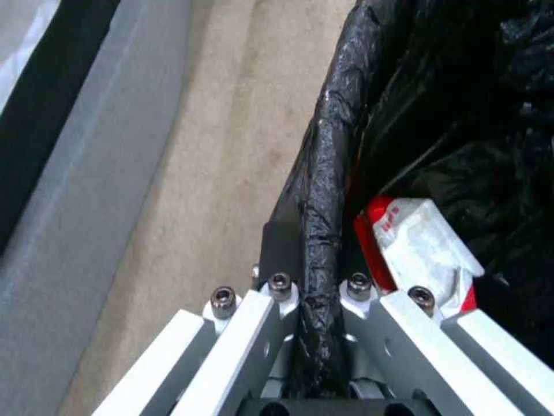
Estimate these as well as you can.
Range to the surface at (233,153) (mm)? Digits only.
Answer: 572
The surface at (429,215) is less than 600 millimetres from camera, true? Reply YES or NO.
Answer: YES.
At what distance from the camera does the surface at (328,23) appear (mm)? Digits only.
Answer: 685
From where this photo was taken, how far away is the surface at (302,114) (mm)? Digits only.
Answer: 589
Distance of the surface at (281,93) from the lens (mm)? Digits only.
Answer: 618
